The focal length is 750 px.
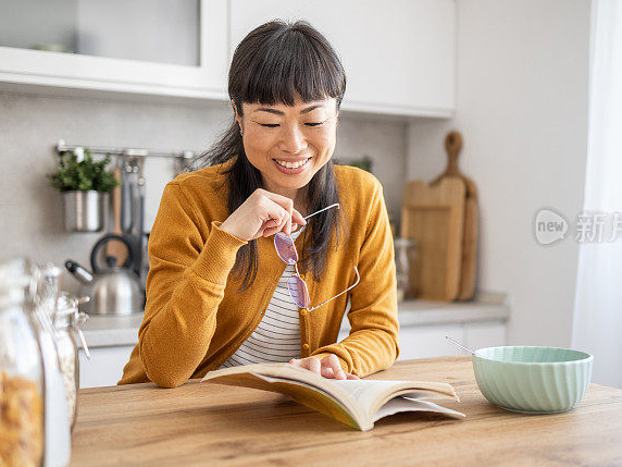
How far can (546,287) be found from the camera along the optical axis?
2669mm

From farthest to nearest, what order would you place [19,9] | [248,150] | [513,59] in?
[513,59] > [19,9] > [248,150]

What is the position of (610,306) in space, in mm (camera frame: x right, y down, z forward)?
(896, 218, 2225)

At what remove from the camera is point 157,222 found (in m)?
1.57

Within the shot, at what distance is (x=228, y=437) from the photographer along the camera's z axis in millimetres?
1003

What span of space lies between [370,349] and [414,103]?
168 centimetres

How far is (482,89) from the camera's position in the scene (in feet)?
9.66

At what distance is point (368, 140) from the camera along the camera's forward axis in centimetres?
328

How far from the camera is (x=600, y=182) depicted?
2279 mm

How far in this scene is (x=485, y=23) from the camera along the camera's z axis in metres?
2.92

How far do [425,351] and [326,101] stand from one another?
1.45 m

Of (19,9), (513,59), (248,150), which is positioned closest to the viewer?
(248,150)

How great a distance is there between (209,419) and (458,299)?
2025 millimetres

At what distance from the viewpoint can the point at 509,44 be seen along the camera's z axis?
9.23ft

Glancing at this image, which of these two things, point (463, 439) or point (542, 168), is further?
point (542, 168)

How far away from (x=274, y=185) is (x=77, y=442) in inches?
32.6

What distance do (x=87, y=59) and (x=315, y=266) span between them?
122 centimetres

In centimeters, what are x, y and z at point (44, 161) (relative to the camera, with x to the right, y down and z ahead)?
(-94, -25, 271)

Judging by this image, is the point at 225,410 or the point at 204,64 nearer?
the point at 225,410

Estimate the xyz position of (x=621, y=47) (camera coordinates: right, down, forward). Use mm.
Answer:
(930, -557, 2221)

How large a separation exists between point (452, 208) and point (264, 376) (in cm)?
200

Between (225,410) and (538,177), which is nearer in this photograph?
(225,410)

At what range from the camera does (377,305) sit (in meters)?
1.66
